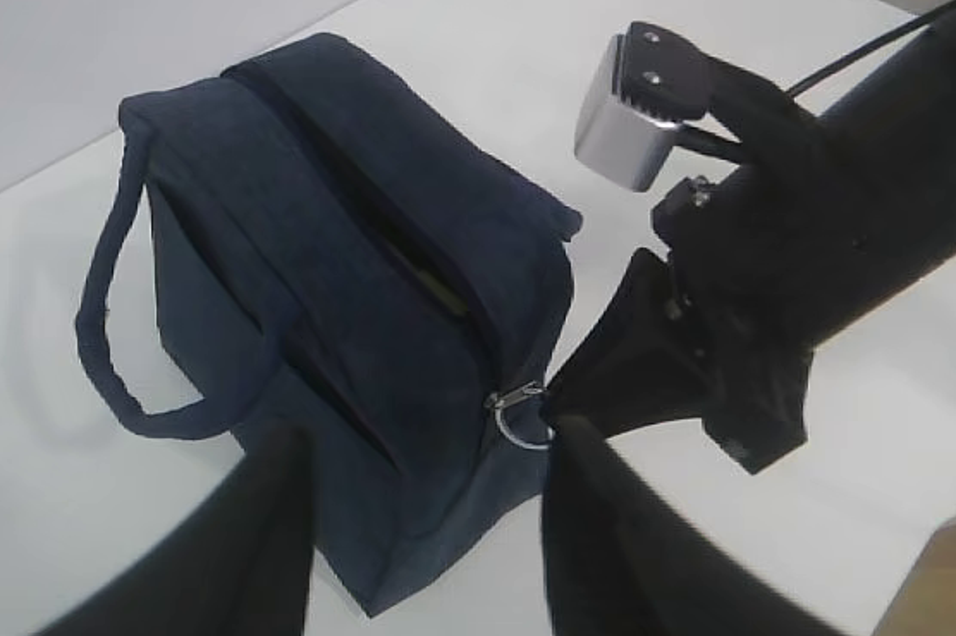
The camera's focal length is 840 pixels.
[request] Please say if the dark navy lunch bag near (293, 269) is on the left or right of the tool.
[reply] Left
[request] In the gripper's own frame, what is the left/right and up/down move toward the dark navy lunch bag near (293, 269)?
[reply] Left 4.6 centimetres / down 3.6 centimetres
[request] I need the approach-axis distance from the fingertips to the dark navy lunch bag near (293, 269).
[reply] ~17.8 centimetres
